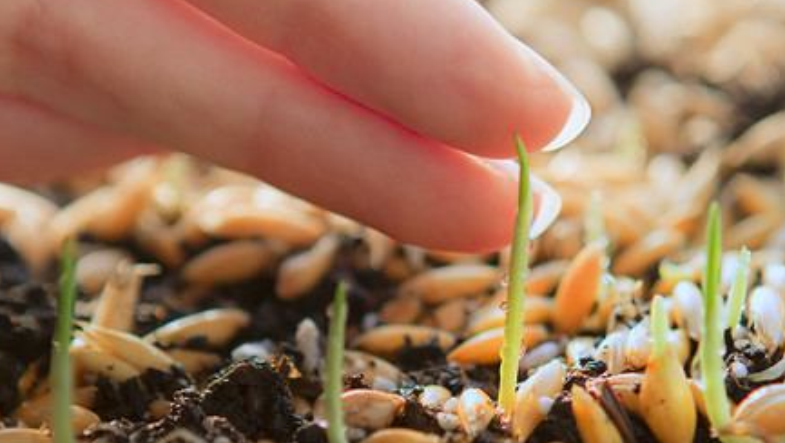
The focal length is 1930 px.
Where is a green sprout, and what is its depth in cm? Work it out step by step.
Position in the image: (515, 285)
Edge pixels: (506, 413), (521, 137)
Size in pixels = √((521 − 506)² + (413 − 137)²) = 276 px
True size ≈ 1.8 cm
Depth = focal length × true size ÷ size in pixels = 1930 × 1.8 ÷ 276 = 12.6 cm
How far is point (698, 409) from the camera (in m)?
0.12
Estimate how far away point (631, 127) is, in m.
0.17
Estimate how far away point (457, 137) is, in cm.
13.7
